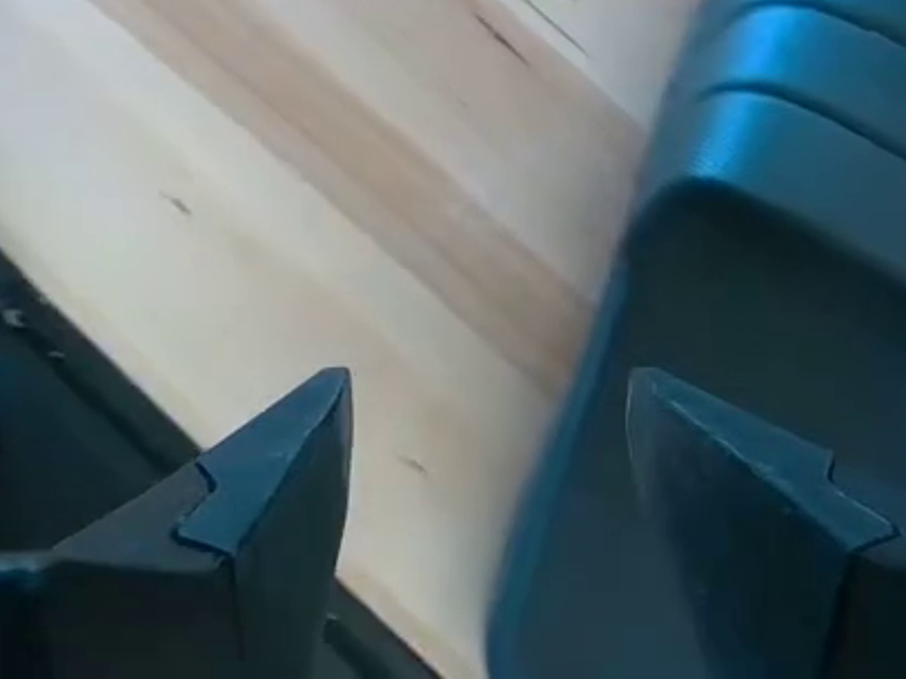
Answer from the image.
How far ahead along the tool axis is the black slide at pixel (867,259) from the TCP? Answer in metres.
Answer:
Around 0.021 m.
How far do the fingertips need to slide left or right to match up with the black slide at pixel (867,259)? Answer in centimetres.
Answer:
Right 6.3 cm.
